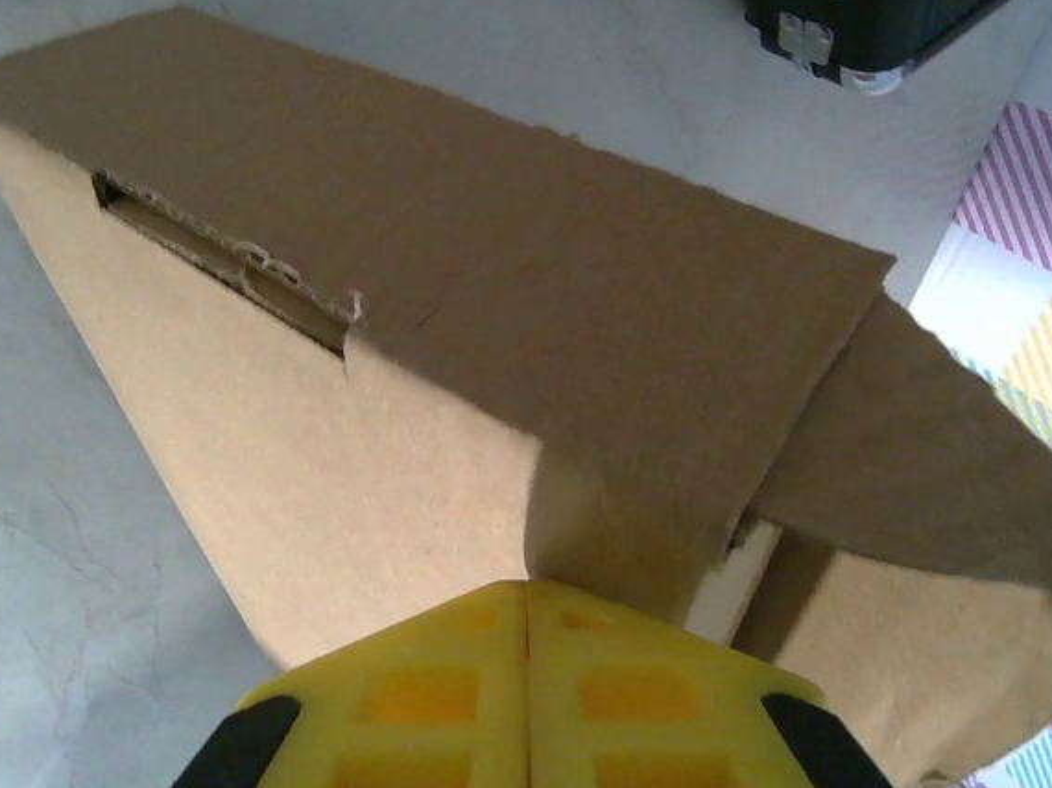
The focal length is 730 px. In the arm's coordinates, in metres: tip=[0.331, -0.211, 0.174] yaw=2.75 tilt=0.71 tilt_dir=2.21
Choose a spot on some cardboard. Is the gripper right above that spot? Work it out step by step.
Cardboard: pixel (473, 346)
Going straight down, the gripper lands at: (463, 537)
Offset right in the picture ≈ 0.009 m
Offset up in the picture ≈ 0.026 m
Picture right, in the arm's axes = (cos(yaw), sin(yaw)) = (cos(2.75), sin(2.75)) = (-0.924, 0.382)
Picture up, in the arm's axes = (-sin(yaw), cos(yaw)) = (-0.382, -0.924)
Move = offset right · picture right + offset up · picture up = 0.009 · (-0.924, 0.382) + 0.026 · (-0.382, -0.924) = (-0.018, -0.021) m
New position = tip + move = (0.331, -0.211) + (-0.018, -0.021) = (0.313, -0.232) m
Distance to move = √((-0.018)² + (-0.021)²) = 0.028 m
Lined up (within 0.02 m)? 0.028 ≥ 0.02, so no
